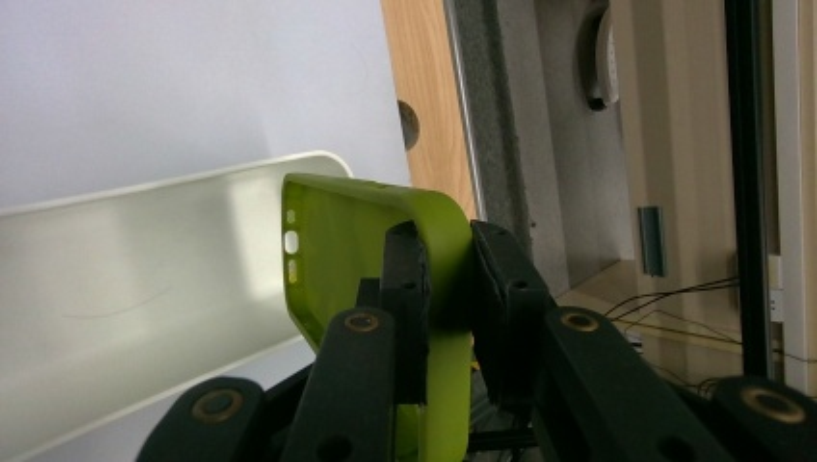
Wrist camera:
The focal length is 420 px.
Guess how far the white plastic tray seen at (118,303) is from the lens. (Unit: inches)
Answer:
9.9 inches
